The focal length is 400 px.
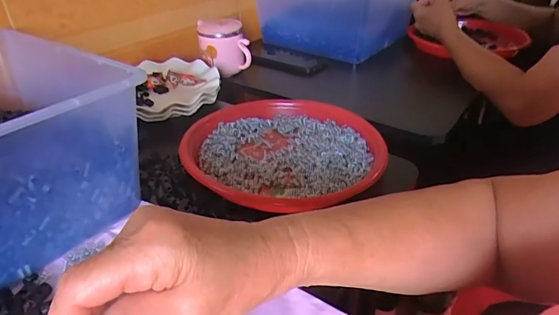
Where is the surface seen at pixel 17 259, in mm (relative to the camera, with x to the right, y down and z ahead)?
(-213, 83, 325)

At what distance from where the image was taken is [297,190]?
427mm

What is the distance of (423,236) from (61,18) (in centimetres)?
54.8

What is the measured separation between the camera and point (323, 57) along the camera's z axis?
0.82 meters

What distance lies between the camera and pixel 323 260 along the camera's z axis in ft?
0.82

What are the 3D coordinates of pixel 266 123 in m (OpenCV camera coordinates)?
(-0.018, -0.048, 0.557)

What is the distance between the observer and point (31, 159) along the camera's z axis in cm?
30.9

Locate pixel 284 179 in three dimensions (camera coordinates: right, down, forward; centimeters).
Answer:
(0.6, 2.4, 44.6)

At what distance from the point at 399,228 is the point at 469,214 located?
6.3 centimetres

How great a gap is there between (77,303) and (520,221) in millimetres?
287

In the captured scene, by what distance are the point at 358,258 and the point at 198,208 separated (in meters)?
0.20

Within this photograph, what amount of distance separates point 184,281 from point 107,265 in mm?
37

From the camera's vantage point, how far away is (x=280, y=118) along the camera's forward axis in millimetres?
570

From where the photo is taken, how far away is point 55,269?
0.35 m

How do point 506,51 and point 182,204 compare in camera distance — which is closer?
point 182,204

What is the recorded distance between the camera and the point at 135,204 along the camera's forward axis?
40.5cm

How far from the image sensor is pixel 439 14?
0.82m

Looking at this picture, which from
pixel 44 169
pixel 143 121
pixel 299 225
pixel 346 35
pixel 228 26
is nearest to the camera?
pixel 299 225

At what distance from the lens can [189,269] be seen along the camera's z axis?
0.20m

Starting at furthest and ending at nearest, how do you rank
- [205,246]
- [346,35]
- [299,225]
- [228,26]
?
[346,35] > [228,26] > [299,225] > [205,246]

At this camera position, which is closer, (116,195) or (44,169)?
(44,169)

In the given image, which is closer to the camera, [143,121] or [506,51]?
[143,121]

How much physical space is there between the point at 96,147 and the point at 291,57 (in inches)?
23.14
